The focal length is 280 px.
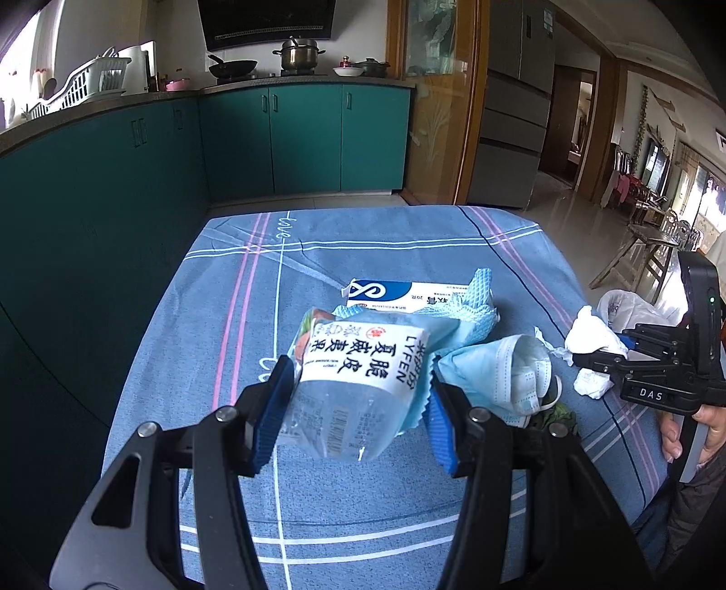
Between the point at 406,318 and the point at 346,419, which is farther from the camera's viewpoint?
the point at 406,318

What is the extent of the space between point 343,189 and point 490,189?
1027 mm

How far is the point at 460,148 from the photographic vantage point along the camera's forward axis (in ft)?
3.523

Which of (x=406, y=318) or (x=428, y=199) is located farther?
(x=428, y=199)

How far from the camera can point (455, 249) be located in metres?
0.349

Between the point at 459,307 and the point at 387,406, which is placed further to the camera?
the point at 459,307

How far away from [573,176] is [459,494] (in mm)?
5089

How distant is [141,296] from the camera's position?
742mm

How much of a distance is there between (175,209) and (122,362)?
73.7 cm

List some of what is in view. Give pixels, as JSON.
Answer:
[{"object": "clear snack wrapper", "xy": [359, 363]}]

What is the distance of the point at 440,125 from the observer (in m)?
1.189

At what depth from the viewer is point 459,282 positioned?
0.295 m

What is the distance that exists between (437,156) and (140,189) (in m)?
1.364

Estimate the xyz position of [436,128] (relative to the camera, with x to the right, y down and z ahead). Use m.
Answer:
(0.442, -0.857, 1.234)

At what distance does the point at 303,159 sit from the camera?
1.530 m

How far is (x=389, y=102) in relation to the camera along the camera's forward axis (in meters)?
1.380

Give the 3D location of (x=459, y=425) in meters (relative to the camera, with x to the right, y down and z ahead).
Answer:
(0.032, 0.039, 0.071)

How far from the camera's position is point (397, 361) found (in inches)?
3.86
